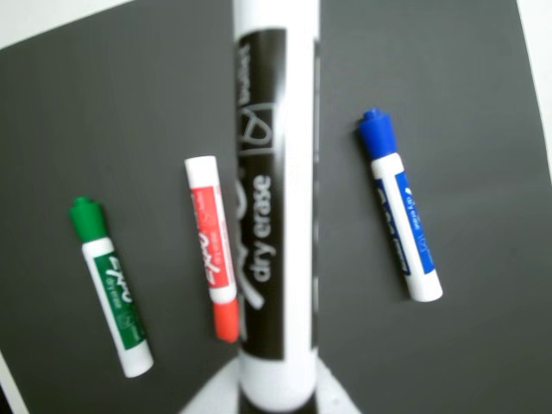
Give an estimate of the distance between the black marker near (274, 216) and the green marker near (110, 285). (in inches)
~7.0 inches
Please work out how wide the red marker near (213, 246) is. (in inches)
~0.7 inches
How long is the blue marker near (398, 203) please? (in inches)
~4.8 inches
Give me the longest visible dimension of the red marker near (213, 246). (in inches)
~4.8 inches
